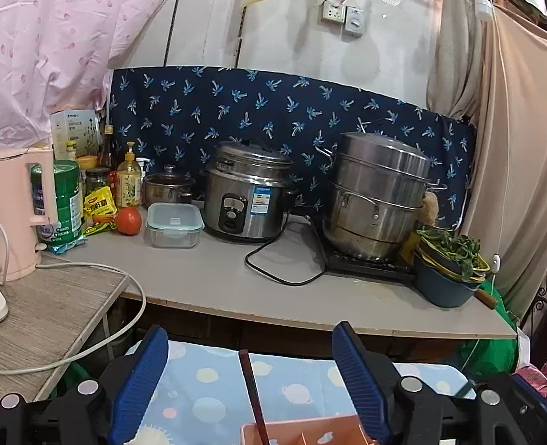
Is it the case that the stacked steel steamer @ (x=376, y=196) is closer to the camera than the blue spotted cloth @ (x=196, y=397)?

no

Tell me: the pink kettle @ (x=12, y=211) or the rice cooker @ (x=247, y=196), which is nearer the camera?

the pink kettle

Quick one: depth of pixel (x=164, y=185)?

~35.0 inches

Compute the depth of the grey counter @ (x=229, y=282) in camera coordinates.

~24.5 inches

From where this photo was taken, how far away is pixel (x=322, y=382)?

~17.2 inches

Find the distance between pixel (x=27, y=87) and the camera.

~19.5 inches

